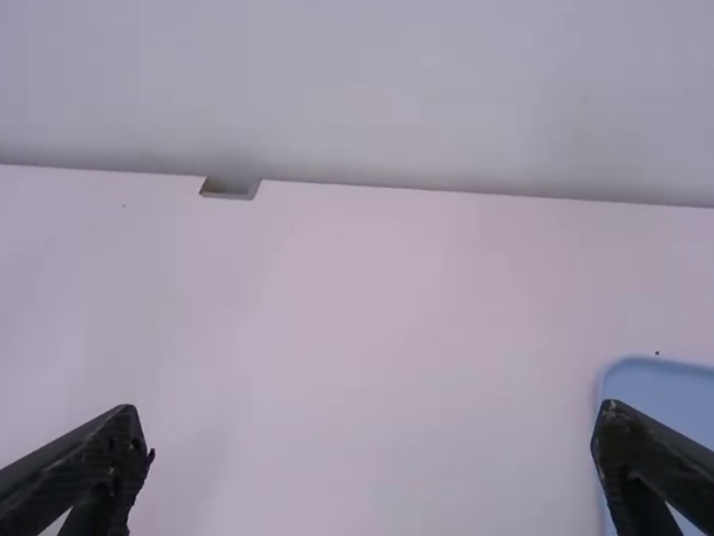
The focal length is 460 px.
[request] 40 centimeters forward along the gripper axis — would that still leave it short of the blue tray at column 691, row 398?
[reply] No
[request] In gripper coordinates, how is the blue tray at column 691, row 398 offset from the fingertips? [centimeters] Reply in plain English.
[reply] It's 23.6 centimeters right, 16.4 centimeters down and 18.7 centimeters forward.
